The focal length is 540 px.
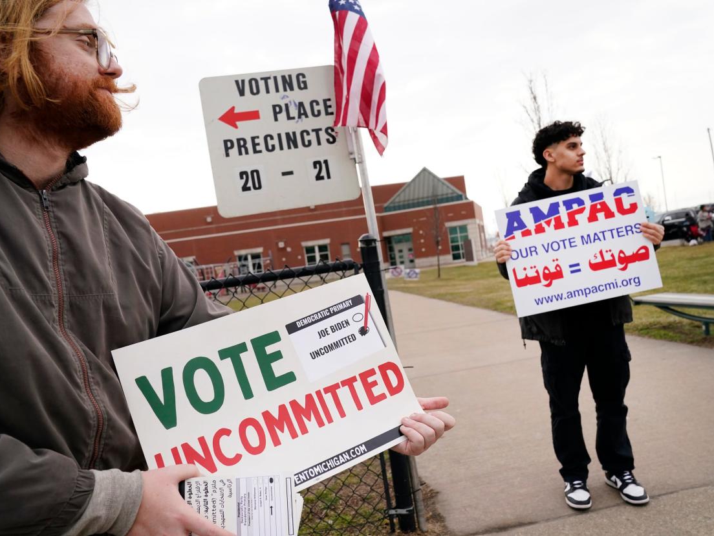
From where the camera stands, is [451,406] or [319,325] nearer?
[319,325]

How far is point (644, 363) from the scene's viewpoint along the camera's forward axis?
5954mm

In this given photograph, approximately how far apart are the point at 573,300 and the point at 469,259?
44461 mm

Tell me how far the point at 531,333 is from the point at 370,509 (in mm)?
1561

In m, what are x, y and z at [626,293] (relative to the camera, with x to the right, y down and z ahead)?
(1.65, 0.16, 3.27)

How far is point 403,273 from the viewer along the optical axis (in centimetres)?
312

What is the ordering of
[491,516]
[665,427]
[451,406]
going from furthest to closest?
[451,406]
[665,427]
[491,516]

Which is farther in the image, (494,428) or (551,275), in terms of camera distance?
(494,428)

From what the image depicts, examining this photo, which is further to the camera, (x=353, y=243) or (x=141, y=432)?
(x=353, y=243)

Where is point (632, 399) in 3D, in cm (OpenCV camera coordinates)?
(253, 121, 492)

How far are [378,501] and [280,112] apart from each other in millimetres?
2620

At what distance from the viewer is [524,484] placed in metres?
3.58

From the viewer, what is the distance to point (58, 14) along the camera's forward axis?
4.45 ft

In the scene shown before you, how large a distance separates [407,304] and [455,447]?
12581mm

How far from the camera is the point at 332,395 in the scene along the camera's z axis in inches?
64.3

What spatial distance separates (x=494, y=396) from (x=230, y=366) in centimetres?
448

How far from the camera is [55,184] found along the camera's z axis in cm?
139

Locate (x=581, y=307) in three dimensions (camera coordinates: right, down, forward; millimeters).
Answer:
(1408, 246, 3368)

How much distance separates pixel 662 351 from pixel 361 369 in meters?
5.99

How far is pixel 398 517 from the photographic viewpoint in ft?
10.4

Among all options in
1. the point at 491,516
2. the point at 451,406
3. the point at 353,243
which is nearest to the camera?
the point at 491,516

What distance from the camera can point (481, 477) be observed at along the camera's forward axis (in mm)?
3769

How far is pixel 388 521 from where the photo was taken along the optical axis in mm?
3339
